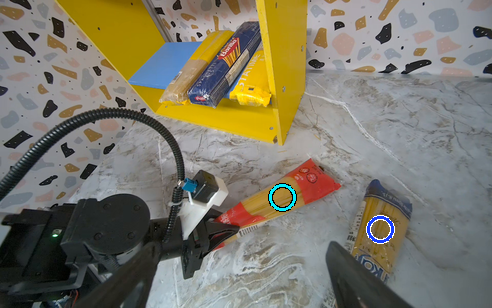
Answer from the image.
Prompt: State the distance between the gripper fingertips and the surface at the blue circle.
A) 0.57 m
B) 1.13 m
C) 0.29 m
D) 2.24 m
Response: C

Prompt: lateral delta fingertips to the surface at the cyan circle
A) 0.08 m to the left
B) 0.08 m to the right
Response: B

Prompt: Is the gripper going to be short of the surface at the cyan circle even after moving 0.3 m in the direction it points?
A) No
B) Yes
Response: A

